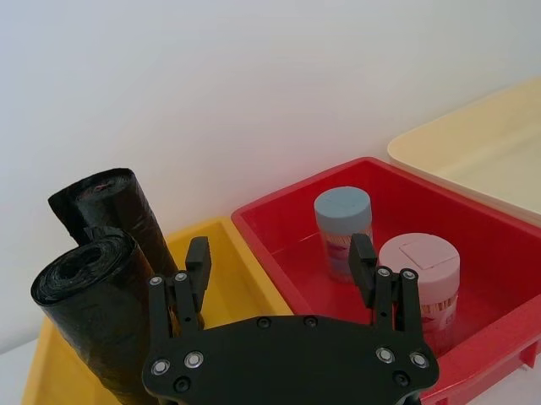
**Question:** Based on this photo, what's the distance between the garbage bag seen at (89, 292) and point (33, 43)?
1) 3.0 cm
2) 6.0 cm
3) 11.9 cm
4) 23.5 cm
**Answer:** 4

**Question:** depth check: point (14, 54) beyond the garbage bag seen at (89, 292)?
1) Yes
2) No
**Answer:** 1

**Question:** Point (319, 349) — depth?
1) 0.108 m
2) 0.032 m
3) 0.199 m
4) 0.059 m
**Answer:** 1

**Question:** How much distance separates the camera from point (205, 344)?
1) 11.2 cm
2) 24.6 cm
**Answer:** 1

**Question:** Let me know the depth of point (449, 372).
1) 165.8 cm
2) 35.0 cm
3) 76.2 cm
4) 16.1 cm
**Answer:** 4

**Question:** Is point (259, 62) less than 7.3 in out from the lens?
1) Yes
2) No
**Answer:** 2

